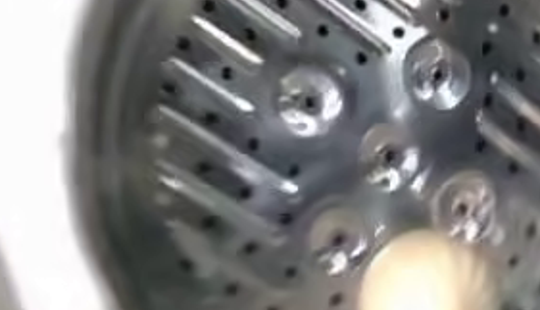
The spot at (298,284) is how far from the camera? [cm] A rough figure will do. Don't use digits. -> thirty-four centimetres
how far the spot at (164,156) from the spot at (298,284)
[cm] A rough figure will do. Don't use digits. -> ten centimetres
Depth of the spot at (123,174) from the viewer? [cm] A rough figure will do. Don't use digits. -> thirty-one centimetres
